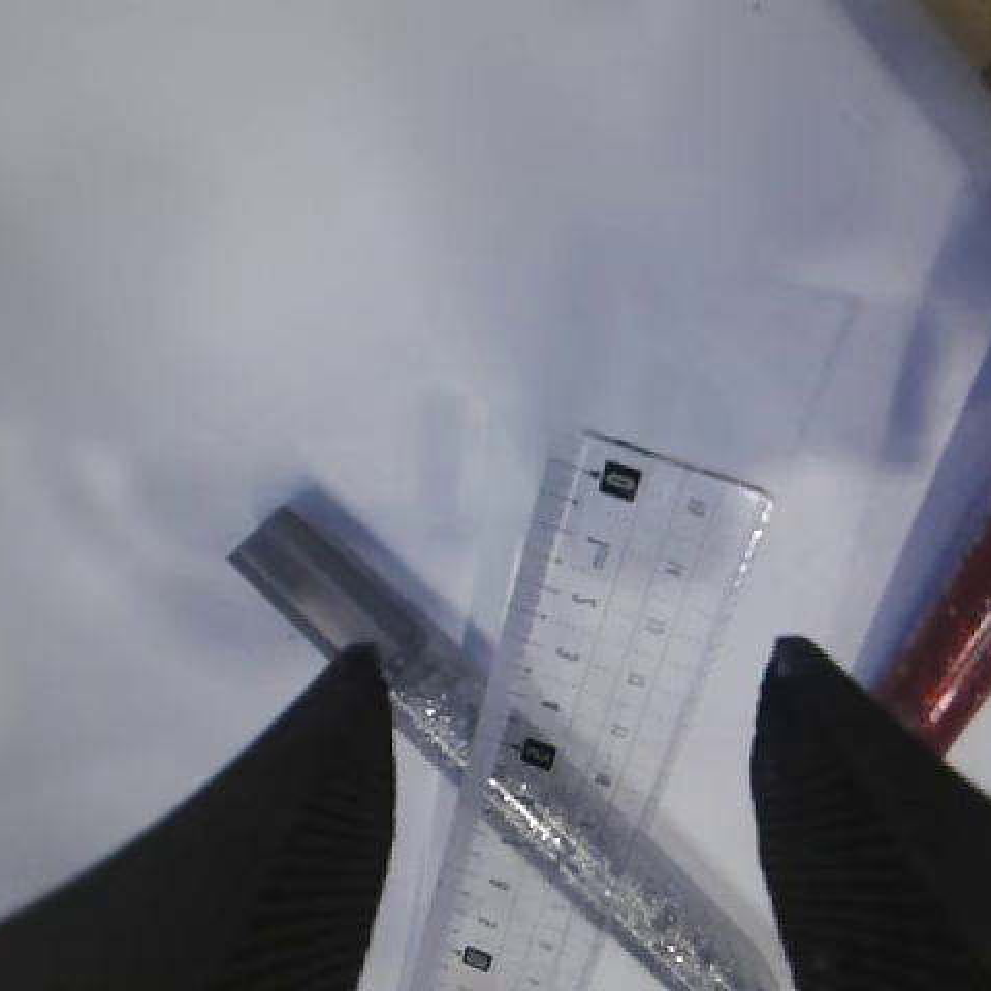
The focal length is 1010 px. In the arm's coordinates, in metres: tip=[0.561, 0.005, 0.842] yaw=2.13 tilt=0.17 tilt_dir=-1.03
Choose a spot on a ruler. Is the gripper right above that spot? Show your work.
Ruler: pixel (643, 537)
Where the gripper would land: (607, 498)
Gap right in the picture ≈ 0.005 m
Gap up in the picture ≈ -0.007 m
Picture right, in the arm's axes = (cos(yaw), sin(yaw)) = (cos(2.13), sin(2.13)) = (-0.531, 0.848)
Picture up, in the arm's axes = (-sin(yaw), cos(yaw)) = (-0.848, -0.531)
Move = gap right · picture right + gap up · picture up = 0.005 · (-0.531, 0.848) + (-0.007) · (-0.848, -0.531) = (0.003, 0.008) m
New position = tip + move = (0.561, 0.005) + (0.003, 0.008) = (0.564, 0.013) m
Length of the move = √(0.003² + 0.008²) = 0.009 m
Lined up (within 0.02 m)? 0.009 < 0.02, so yes
